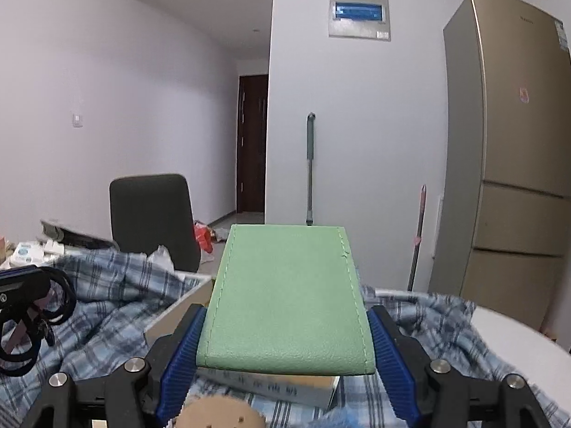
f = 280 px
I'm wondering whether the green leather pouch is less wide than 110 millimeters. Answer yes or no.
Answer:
Yes
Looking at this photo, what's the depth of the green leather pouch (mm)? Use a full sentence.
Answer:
Seen from the camera, the green leather pouch lies at a depth of 119 millimeters.
